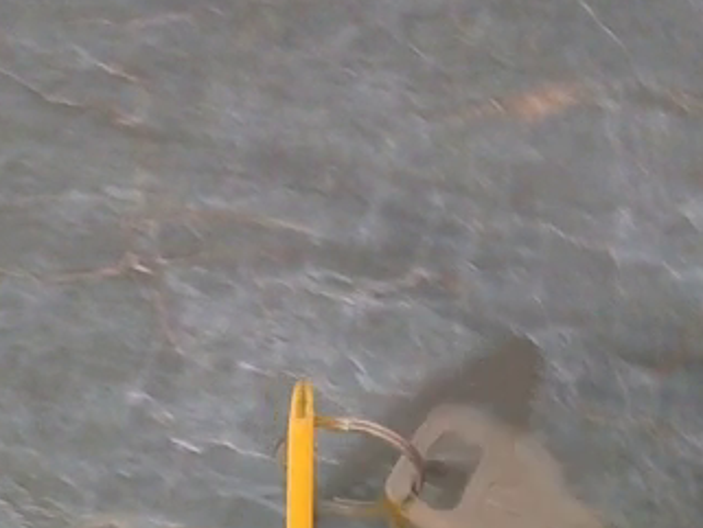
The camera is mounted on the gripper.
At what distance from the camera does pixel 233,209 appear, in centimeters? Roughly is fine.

30 centimeters

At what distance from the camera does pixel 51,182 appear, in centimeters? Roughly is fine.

34 centimeters

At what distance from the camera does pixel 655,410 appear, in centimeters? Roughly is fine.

23 centimeters

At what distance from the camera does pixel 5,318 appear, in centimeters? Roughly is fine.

31 centimeters

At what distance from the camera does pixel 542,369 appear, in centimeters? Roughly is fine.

25 centimeters

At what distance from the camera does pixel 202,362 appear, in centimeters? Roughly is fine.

28 centimeters

